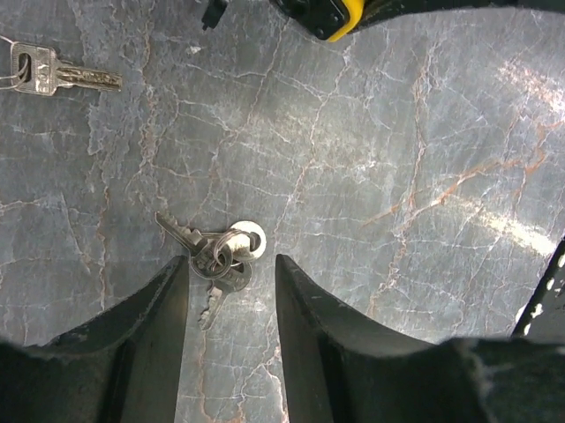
- Determine how far the end effector tips are from the key at <52, 74>. (in cm)
- 10.0 centimetres
